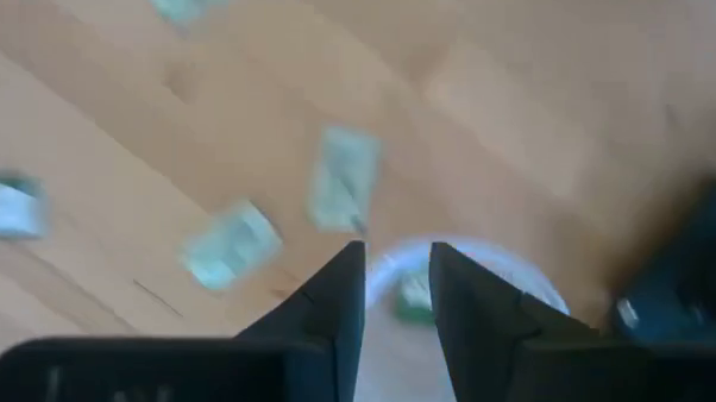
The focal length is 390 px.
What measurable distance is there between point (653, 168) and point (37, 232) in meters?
0.395

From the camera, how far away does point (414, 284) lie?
245mm

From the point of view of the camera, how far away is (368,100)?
23.8 cm

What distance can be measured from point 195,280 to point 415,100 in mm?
182

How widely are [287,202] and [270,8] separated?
0.119 m

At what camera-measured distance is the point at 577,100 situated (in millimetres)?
232

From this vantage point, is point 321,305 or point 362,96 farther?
point 362,96

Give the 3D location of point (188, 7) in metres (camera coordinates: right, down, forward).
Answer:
(-0.103, -0.118, 0.236)

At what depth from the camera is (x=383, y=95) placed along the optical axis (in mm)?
237

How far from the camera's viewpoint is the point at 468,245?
245 mm

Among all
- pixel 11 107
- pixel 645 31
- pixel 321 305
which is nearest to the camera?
pixel 321 305

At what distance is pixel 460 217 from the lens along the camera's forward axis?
24.3 cm

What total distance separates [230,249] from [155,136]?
0.086 metres

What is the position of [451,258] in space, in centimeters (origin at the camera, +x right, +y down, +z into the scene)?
(2.2, 1.3, 9.0)

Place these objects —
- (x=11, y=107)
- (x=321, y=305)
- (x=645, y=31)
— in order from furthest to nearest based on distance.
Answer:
(x=11, y=107) → (x=645, y=31) → (x=321, y=305)

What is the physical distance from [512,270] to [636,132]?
0.369ft

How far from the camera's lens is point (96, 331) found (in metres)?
0.263

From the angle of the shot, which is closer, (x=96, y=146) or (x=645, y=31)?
(x=645, y=31)

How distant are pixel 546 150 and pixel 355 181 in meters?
0.119

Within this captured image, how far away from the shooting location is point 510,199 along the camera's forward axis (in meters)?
0.240

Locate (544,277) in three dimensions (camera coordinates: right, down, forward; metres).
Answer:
(0.118, 0.049, 0.245)

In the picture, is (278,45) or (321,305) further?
(278,45)

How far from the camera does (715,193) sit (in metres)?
0.214
